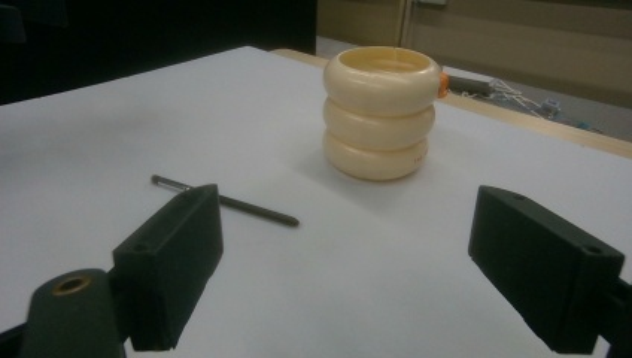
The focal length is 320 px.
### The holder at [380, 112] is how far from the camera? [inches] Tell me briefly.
The camera is separated from the holder at [380, 112] by 9.9 in.

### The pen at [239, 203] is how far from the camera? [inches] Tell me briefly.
The camera is separated from the pen at [239, 203] by 10.6 in.

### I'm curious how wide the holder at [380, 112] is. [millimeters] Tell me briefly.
The physical width of the holder at [380, 112] comes out to 94 mm.

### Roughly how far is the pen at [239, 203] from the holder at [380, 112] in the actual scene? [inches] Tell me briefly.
The straight-line distance between the pen at [239, 203] and the holder at [380, 112] is 5.3 in.

